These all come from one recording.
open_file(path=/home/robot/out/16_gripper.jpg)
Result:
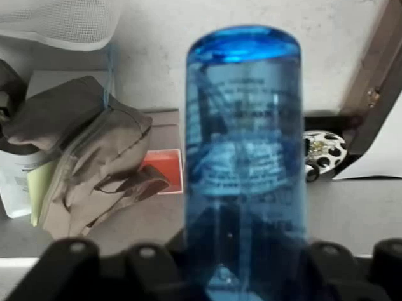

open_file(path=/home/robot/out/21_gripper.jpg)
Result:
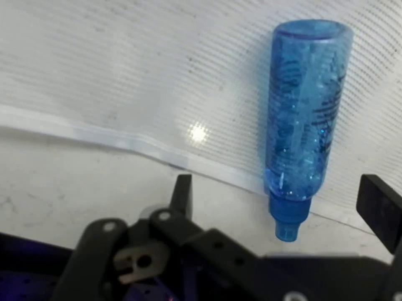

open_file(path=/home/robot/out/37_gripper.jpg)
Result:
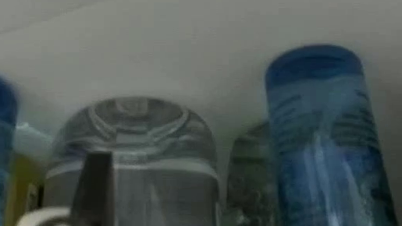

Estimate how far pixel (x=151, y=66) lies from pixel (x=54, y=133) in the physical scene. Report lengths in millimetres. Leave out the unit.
58

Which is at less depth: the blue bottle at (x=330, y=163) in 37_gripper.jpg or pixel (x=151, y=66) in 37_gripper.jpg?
blue bottle at (x=330, y=163) in 37_gripper.jpg

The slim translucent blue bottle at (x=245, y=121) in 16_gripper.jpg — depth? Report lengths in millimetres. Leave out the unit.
133

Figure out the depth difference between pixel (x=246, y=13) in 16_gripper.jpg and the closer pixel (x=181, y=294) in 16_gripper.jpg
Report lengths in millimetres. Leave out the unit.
386

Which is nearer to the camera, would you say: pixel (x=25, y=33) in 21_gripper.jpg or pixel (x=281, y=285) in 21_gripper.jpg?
pixel (x=281, y=285) in 21_gripper.jpg

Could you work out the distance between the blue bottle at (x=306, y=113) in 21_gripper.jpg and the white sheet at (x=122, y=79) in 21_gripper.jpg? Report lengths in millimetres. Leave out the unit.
83

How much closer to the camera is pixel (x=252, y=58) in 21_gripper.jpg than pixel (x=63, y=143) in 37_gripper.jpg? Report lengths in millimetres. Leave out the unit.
62

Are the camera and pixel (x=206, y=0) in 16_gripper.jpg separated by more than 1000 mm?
no

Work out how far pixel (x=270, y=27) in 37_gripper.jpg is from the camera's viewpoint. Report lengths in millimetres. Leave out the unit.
171

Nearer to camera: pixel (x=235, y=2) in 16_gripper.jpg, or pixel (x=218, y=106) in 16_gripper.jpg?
pixel (x=218, y=106) in 16_gripper.jpg

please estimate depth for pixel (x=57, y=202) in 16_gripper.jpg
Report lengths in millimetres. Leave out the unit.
455

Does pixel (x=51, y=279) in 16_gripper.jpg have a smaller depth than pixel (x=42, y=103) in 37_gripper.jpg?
yes

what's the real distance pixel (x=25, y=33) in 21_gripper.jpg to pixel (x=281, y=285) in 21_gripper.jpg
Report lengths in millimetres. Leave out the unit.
130

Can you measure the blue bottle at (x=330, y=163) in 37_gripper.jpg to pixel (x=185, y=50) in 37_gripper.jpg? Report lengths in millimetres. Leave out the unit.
55

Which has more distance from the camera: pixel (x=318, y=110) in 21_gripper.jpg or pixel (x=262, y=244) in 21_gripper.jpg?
pixel (x=262, y=244) in 21_gripper.jpg

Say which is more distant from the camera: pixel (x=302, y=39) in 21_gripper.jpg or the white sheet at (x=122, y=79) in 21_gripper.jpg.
white sheet at (x=122, y=79) in 21_gripper.jpg

